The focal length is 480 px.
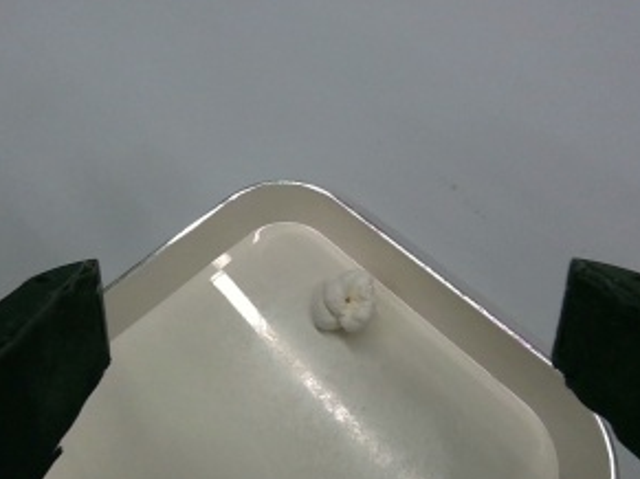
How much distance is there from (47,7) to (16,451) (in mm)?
350

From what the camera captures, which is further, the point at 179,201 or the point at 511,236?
the point at 179,201

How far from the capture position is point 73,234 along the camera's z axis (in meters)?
0.20

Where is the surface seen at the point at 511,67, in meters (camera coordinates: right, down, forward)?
(0.094, -0.085, 0.243)

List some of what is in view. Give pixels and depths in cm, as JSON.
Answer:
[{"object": "tray", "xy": [282, 190], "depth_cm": 18.7}]

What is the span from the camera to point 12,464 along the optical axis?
0.06m

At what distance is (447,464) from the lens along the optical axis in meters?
0.14

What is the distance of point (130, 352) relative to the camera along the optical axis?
16.9 cm

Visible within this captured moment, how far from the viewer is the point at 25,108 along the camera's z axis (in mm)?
256

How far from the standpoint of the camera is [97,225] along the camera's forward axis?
0.21m

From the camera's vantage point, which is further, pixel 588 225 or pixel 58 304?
pixel 588 225

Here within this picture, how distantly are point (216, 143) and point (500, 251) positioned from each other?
0.14 m

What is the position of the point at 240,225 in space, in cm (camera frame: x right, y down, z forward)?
(-3.2, -0.6, 19.1)

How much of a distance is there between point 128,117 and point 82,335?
19.6cm

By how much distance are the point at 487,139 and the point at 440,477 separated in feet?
0.47

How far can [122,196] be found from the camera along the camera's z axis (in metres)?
0.21

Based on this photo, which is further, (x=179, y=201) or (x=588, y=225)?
(x=179, y=201)

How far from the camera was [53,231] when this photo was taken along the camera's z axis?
205 millimetres
